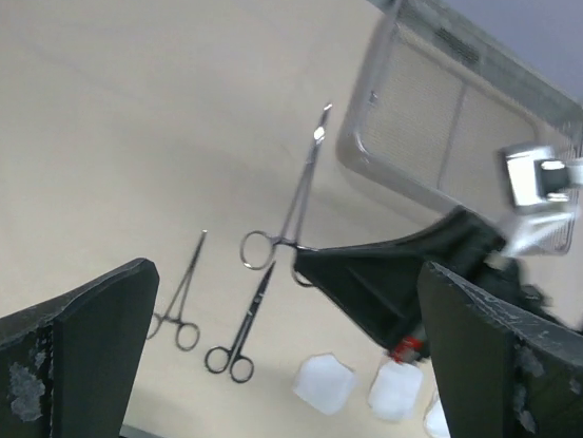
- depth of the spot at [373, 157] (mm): 552
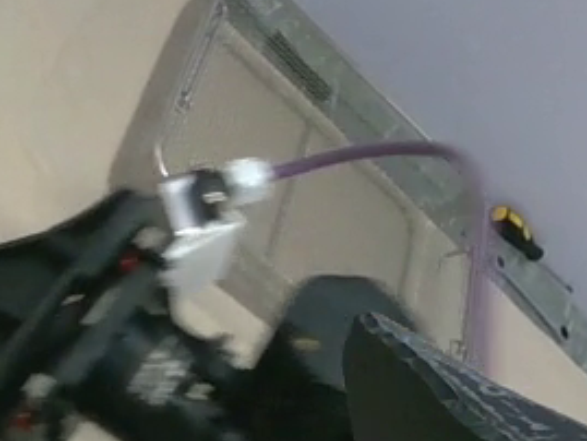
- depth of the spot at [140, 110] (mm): 731
